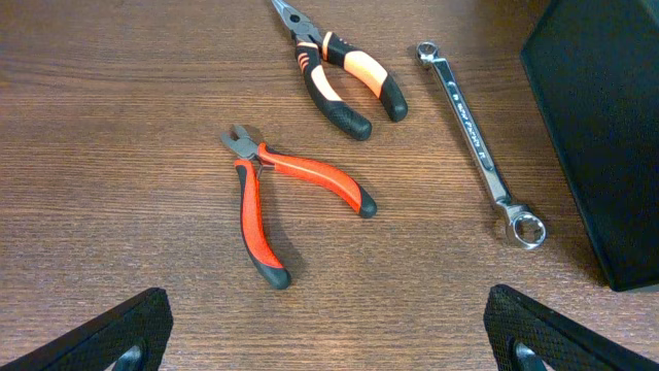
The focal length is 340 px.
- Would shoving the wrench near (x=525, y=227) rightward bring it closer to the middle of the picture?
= no
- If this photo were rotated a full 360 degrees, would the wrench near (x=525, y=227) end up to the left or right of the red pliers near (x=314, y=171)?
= right
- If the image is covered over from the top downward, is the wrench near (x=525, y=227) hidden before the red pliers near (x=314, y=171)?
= no
